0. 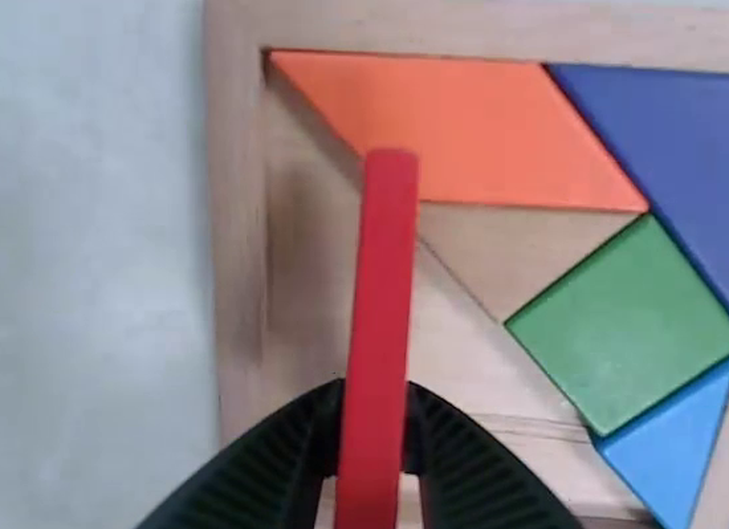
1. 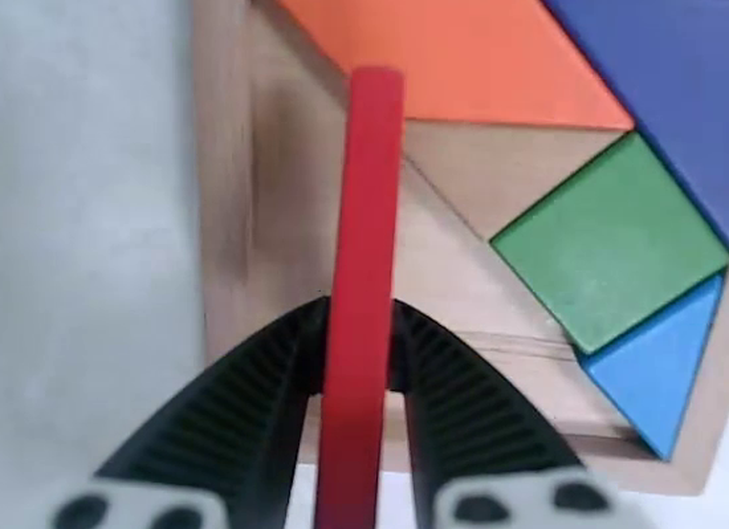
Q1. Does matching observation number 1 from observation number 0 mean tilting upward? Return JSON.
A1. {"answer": "no"}

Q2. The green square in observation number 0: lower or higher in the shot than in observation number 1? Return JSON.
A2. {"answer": "lower"}

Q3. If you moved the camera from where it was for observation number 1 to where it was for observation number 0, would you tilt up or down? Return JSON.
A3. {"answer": "up"}

